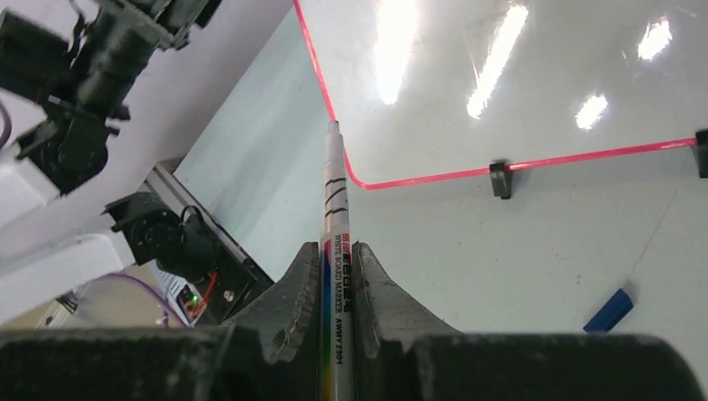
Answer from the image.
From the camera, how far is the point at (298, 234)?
about 0.549m
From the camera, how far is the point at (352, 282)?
about 0.120m
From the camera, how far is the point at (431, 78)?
about 0.406m
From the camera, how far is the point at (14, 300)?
about 0.437m
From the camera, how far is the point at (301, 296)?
about 0.095m
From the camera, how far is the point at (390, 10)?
about 0.399m
